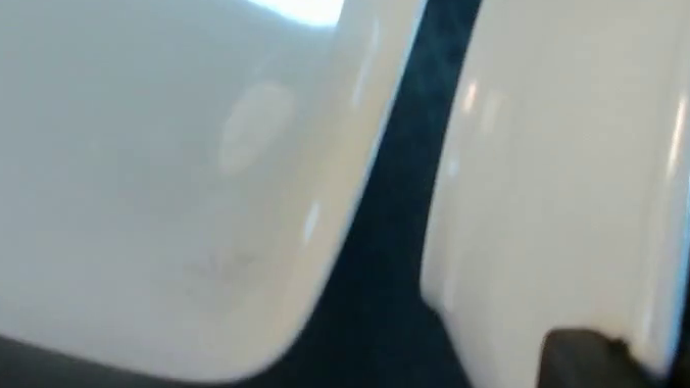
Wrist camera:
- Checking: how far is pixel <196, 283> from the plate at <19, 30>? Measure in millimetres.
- 100 mm.
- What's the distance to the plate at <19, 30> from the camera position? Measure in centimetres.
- 28.2 cm.
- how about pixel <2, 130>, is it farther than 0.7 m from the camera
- No.
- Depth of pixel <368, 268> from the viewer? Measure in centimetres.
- 32.3 cm.
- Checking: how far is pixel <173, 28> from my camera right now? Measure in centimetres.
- 29.4 cm.
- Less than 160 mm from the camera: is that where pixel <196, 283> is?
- No.
